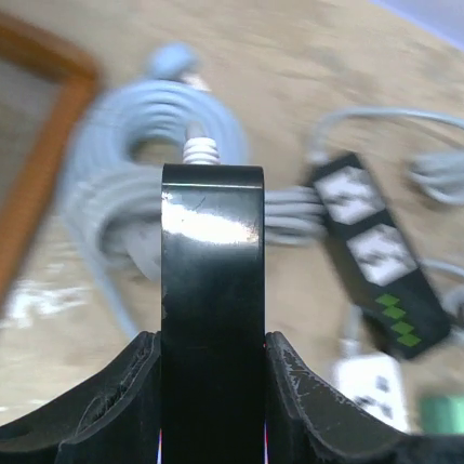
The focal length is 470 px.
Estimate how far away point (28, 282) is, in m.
0.301
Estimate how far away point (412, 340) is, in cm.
32.8
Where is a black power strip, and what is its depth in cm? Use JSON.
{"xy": [372, 253], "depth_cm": 33.6}
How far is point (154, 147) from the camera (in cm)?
34.0
